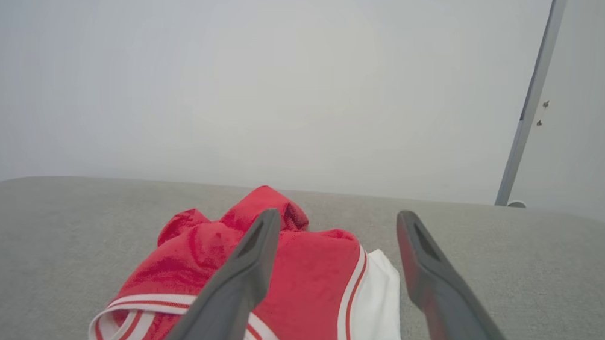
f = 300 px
- Would you say the surface at x=101, y=306 lies more than 0.1 m from where the camera is? Yes or no?
= yes
- Check whether the surface at x=519, y=291 lies at a greater depth than the surface at x=273, y=32. Yes or no?
= no
- What's the camera's distance to the surface at x=252, y=296? Measure in metres. Digits only.
= 0.087
